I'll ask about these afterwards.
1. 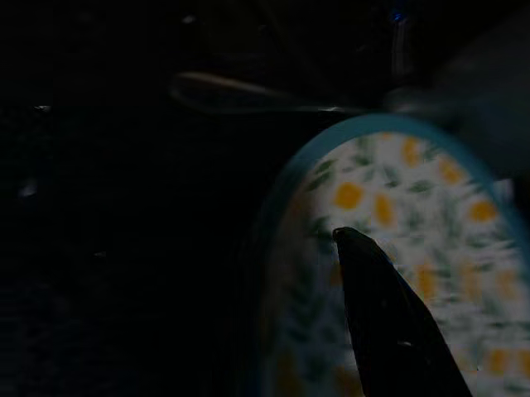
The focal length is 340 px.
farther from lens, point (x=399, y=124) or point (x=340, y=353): point (x=399, y=124)
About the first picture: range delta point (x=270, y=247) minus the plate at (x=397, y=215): -5.0cm
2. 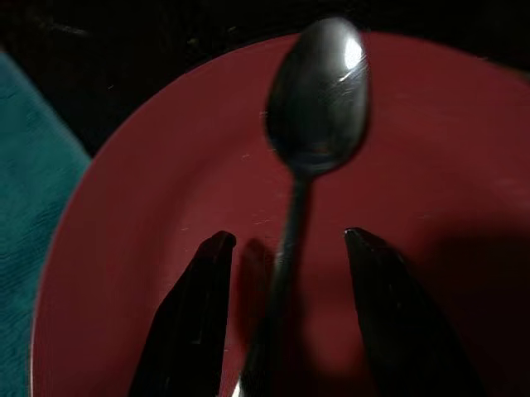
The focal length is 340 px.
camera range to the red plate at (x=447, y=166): 12.0cm
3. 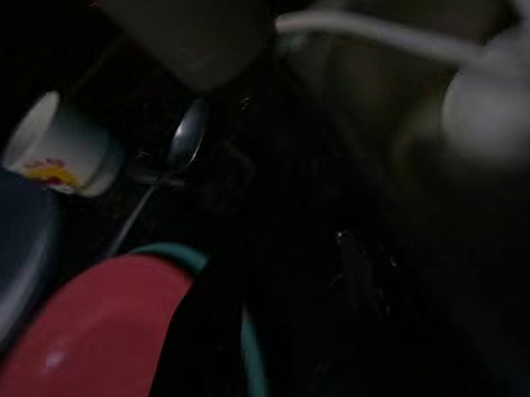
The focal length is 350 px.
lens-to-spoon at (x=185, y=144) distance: 29.2cm
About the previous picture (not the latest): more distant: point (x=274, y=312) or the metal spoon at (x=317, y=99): the metal spoon at (x=317, y=99)
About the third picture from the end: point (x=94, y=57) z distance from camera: 13.5cm
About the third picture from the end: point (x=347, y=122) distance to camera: 16.1cm
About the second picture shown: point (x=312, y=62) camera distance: 12.4cm
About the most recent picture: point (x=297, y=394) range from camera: 16.3cm
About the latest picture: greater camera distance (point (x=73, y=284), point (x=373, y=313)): point (x=73, y=284)
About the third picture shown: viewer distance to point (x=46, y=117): 31.7cm
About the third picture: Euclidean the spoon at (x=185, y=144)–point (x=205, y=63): 6.9cm
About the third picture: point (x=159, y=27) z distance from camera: 26.1cm
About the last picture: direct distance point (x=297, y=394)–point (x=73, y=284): 18.3cm
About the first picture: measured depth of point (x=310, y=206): 13.8cm
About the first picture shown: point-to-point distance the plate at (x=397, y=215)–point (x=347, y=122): 5.4cm
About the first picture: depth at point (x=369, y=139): 16.7cm
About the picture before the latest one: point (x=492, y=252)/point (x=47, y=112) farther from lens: point (x=47, y=112)
